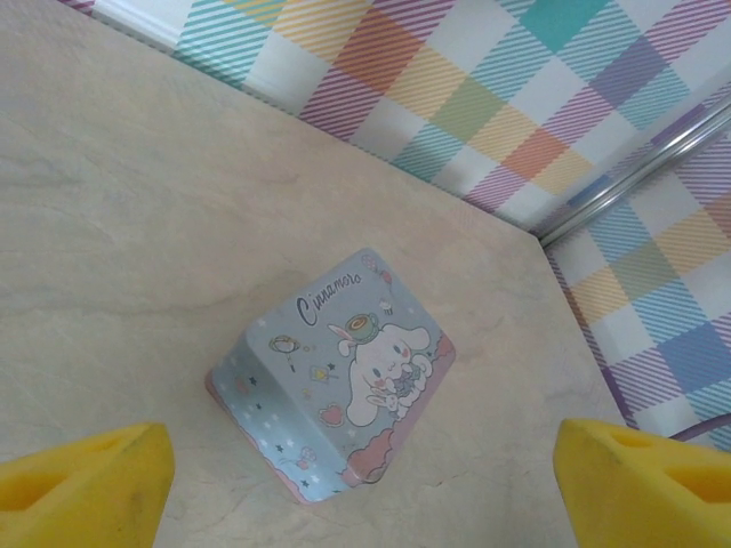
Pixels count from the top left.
Which of the two, the plaid walls seen at [480, 103] or the spot at pixel [626, 397], is further from the camera? Answer: the spot at pixel [626, 397]
Is the spot at pixel [367, 304] nearer to the point the photo was taken from than the spot at pixel [450, 50]? Answer: yep
Estimate the camera's range to the spot at pixel [652, 117]. Roughly is fine. Answer: 30 inches
Compared with the spot at pixel [479, 470], is the spot at pixel [260, 506] closer to the camera? Answer: yep
How far is the plaid walls seen at [480, 103] to the spot at pixel [367, 304]? Roughly is fine. Answer: 18 inches
Let me know the depth of the spot at pixel [451, 152]. Roughly is fine. Answer: 29 inches
